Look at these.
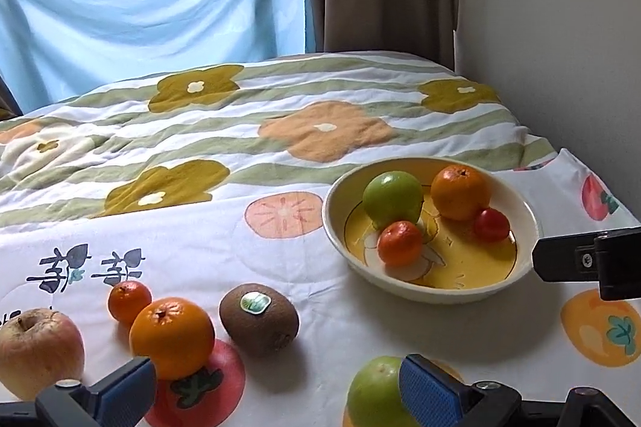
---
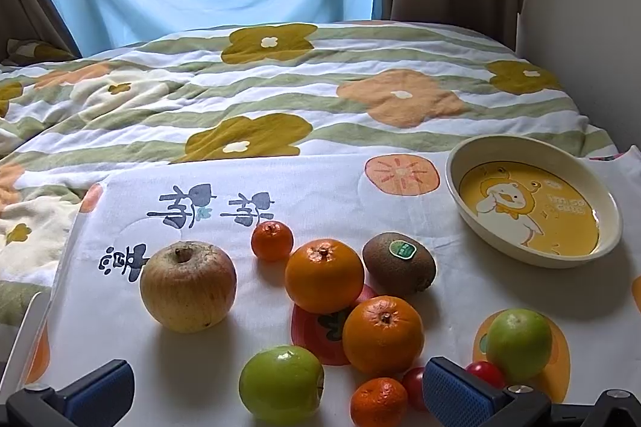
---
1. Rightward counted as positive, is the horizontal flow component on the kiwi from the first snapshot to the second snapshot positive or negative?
Positive
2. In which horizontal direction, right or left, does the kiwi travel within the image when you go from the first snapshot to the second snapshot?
Right
